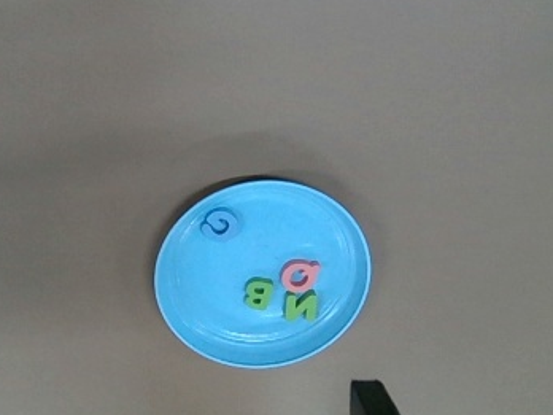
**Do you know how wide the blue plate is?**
0.197 m

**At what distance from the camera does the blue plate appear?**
0.580 m

